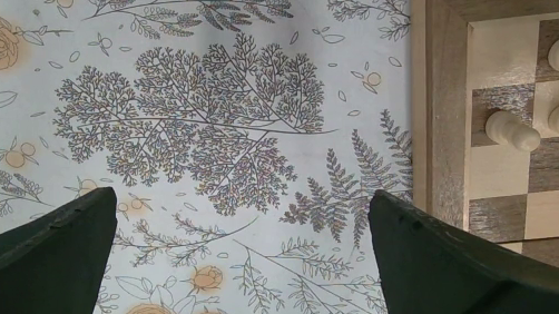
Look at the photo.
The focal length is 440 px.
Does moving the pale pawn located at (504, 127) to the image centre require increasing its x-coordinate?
no
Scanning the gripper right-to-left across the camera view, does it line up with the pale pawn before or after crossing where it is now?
before
